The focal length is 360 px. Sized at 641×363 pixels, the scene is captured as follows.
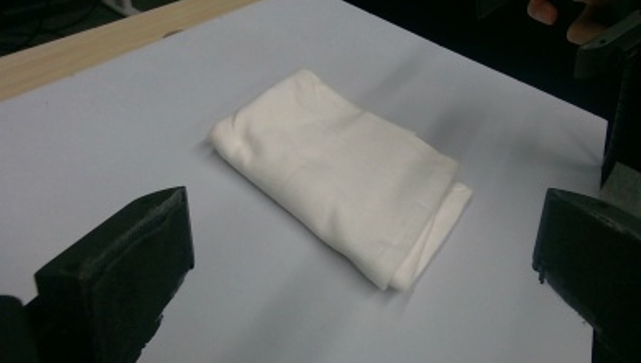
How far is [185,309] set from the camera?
22.9 centimetres

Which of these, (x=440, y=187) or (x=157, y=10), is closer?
(x=440, y=187)

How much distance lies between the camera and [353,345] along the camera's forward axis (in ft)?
0.761

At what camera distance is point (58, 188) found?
10.63 inches

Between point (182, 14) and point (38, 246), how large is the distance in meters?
0.387

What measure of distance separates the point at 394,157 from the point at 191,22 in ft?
1.196

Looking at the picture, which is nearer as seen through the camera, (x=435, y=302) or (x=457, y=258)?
(x=435, y=302)

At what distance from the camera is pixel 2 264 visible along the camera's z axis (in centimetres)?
22.9

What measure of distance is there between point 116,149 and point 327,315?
22.0 cm

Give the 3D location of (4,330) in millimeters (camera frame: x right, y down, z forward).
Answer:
(-43, 20, 50)

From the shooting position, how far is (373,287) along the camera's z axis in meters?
0.260

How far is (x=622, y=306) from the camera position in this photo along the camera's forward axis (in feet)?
0.209

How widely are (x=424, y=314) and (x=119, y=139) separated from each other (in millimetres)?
285

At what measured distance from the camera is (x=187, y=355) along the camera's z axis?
0.698 feet

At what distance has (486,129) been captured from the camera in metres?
0.410

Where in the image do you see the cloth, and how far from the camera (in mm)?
[336,172], 295 mm

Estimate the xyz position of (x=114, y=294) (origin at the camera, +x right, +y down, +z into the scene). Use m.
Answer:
(-0.035, 0.019, 0.062)

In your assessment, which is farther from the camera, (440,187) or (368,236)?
(440,187)
